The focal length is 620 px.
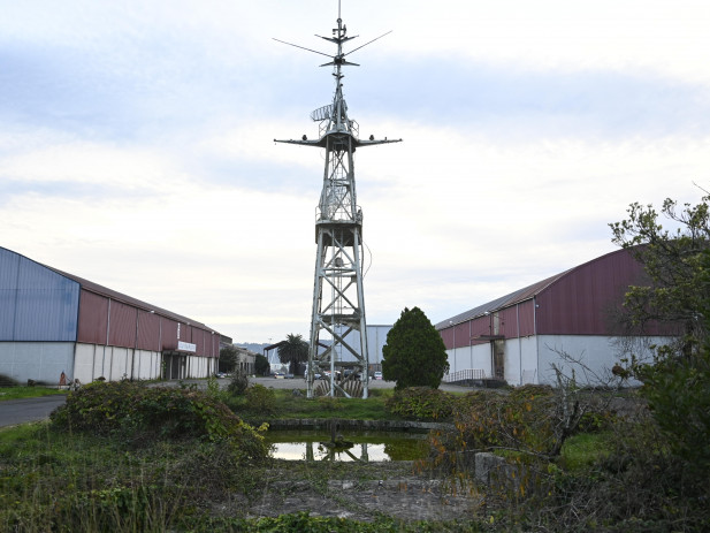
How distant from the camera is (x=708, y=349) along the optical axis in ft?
16.8

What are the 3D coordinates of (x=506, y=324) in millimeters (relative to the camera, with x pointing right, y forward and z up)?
(9819, 40788, -3726)

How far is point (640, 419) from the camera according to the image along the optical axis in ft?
23.6

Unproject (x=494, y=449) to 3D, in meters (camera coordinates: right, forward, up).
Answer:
(1.96, 8.86, -2.58)

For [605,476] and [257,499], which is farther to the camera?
[257,499]

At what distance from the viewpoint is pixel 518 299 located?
128ft

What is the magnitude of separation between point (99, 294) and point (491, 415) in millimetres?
33142

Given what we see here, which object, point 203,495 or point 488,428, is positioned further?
point 488,428

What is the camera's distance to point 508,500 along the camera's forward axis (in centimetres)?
675

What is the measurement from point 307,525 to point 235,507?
1.55 metres

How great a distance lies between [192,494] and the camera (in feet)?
23.3

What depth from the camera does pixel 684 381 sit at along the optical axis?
515 cm

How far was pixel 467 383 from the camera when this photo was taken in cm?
4652

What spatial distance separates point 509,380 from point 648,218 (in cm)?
2380

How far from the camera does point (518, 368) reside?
37817 millimetres

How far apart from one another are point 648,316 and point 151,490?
57.7ft

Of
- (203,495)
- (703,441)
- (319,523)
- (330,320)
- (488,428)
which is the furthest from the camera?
(330,320)

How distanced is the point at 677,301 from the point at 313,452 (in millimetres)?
10903

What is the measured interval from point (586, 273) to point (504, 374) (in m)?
9.73

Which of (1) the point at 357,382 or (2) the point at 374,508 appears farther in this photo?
(1) the point at 357,382

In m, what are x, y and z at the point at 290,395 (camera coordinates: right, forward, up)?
(-2.87, 27.67, -5.73)

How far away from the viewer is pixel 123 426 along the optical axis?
11.1 m

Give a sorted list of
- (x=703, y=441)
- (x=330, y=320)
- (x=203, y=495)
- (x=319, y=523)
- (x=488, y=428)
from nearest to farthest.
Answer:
1. (x=703, y=441)
2. (x=319, y=523)
3. (x=203, y=495)
4. (x=488, y=428)
5. (x=330, y=320)
